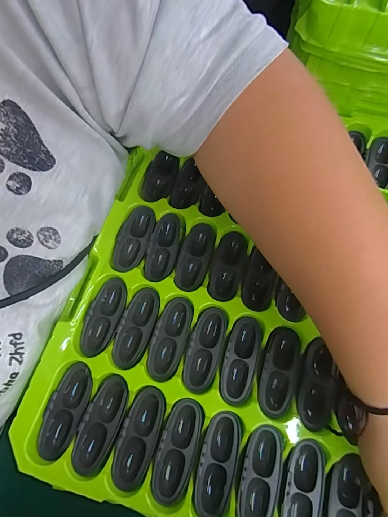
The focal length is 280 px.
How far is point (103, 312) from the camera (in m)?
0.245
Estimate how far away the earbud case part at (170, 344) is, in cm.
24.3
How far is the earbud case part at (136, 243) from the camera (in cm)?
26.8
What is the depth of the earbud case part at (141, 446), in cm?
21.5
